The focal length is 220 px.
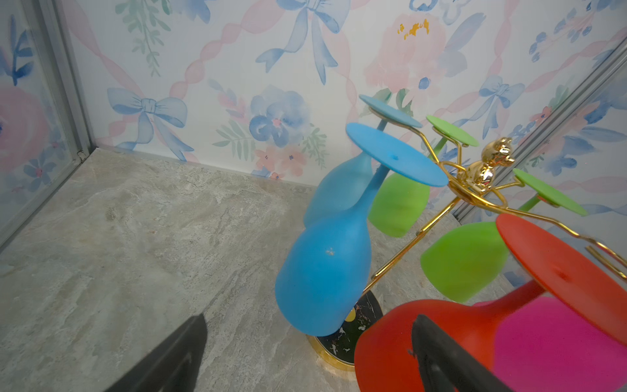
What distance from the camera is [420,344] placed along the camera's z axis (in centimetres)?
8.6

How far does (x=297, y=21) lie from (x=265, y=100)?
0.156 metres

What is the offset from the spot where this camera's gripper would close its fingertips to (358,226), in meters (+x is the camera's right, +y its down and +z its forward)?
(0.041, -0.031, 0.086)

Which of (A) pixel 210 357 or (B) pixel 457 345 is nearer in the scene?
(B) pixel 457 345

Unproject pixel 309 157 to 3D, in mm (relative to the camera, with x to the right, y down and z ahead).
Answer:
(2, -115, 622)

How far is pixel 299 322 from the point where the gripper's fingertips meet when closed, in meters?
0.119

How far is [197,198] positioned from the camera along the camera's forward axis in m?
0.462

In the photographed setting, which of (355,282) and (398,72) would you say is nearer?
(355,282)

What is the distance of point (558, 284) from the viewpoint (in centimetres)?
10.5

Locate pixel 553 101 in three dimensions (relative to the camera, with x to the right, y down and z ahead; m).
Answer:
(0.727, -0.277, 0.652)

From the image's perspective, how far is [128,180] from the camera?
0.433m

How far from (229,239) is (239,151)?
0.793 feet

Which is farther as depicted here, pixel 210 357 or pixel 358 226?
pixel 210 357

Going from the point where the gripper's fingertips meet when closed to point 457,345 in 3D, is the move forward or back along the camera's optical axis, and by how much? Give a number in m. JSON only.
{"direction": "back", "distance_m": 0.021}

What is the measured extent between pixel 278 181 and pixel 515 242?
538mm

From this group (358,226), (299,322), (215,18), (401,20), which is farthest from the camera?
(401,20)

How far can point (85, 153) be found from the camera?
18.56 inches

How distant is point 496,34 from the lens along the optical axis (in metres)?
0.511

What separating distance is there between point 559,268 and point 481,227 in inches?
7.71

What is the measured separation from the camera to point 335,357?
32.3 cm

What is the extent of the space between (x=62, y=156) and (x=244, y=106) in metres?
0.375

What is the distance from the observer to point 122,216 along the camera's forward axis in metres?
0.378

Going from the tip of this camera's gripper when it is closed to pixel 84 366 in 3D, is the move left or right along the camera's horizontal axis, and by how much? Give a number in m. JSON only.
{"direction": "left", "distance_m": 0.247}

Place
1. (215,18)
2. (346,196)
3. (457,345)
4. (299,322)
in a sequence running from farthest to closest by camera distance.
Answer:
(215,18), (346,196), (299,322), (457,345)

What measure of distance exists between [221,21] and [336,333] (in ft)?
1.804

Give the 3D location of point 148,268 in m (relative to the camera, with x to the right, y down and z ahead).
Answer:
(-0.245, 0.095, 0.335)

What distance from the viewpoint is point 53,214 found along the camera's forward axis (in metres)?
0.340
